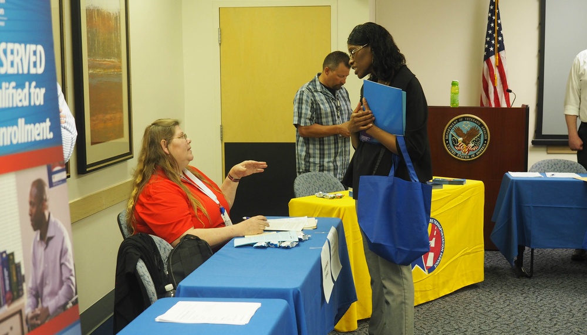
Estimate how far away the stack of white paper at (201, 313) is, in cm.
157.7
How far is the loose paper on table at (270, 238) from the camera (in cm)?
237.1
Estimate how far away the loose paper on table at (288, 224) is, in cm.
265.8
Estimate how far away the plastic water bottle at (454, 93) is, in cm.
486.7
